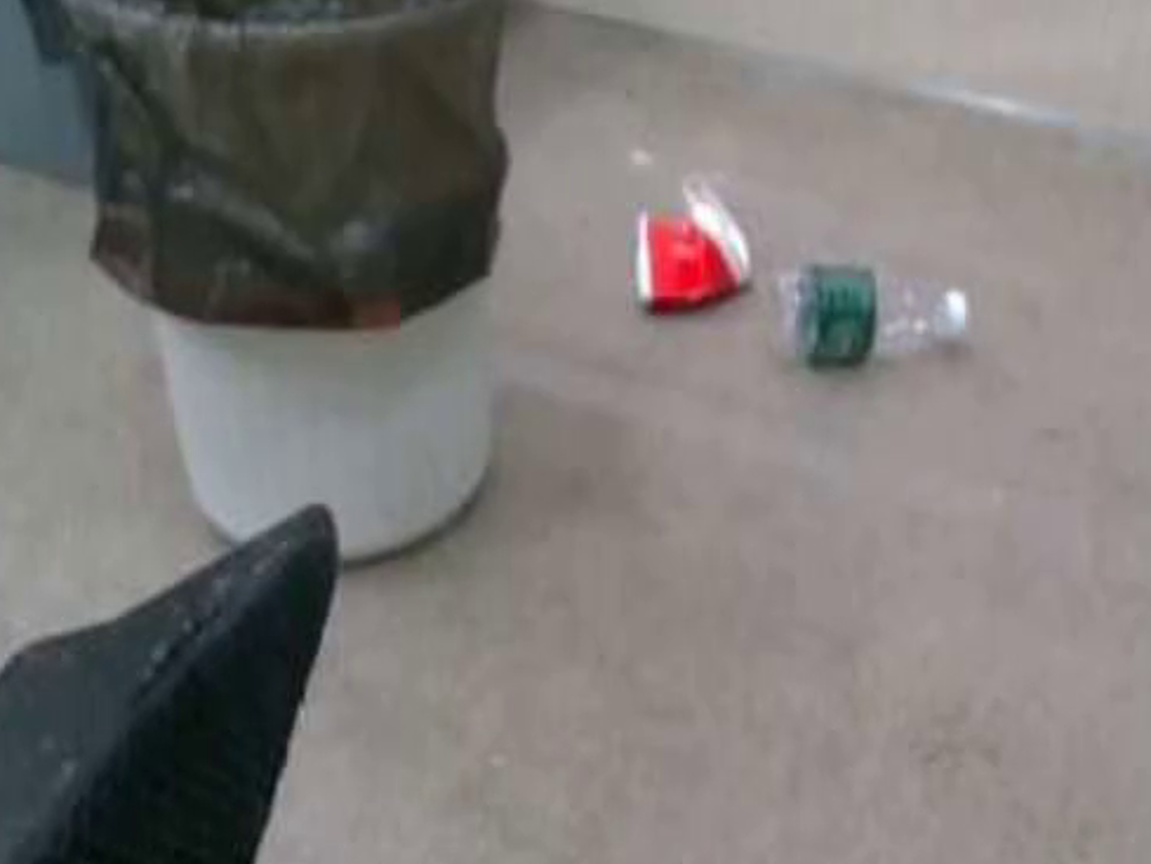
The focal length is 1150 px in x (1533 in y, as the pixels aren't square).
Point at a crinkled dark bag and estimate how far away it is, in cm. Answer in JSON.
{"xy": [288, 67], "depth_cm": 55.6}
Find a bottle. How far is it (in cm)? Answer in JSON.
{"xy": [846, 314], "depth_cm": 91.2}
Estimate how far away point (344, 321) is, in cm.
60.9
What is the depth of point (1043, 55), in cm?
149.1
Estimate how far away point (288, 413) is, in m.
0.648
